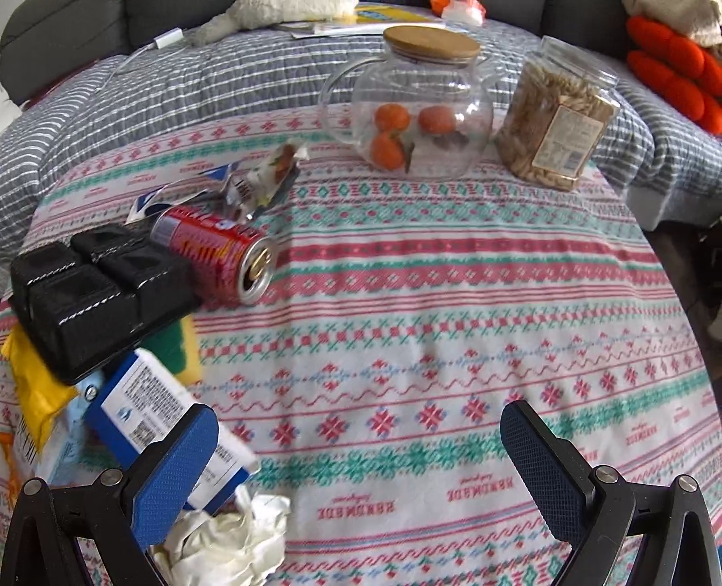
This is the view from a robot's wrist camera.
(1) Find which of the spot at (461, 38) and the spot at (608, 255) lies farther from the camera.
(A) the spot at (608, 255)
(B) the spot at (461, 38)
Solution: A
(2) Camera distance of the spot at (351, 47)?
(A) 32.9 cm
(B) 20.4 cm
Solution: A
(3) How far does the camera sit from the spot at (317, 515)?
(A) 47.2 cm
(B) 14.7 cm
(C) 26.3 cm
(D) 84.8 cm
Solution: B
(4) Camera distance of the spot at (140, 423)?
(A) 22.9 cm
(B) 69.0 cm
(C) 39.7 cm
(D) 13.2 cm
Solution: D
(5) the camera and the spot at (371, 121) less than 16 cm apart?
(A) No
(B) Yes
Solution: A
(6) How far is the spot at (461, 38) from the spot at (351, 47)?
(A) 19.2 cm
(B) 160.0 cm
(C) 78.9 cm
(D) 38.9 cm
Solution: A
(7) Give me the depth of the spot at (463, 211).
(A) 107.8 cm
(B) 26.2 cm
(C) 53.1 cm
Solution: B
(8) How far apart are the spot at (317, 515) and the spot at (463, 211) in real space, point to point?
(A) 12.6 cm
(B) 25.2 cm
(C) 6.3 cm
(D) 50.3 cm
Solution: B
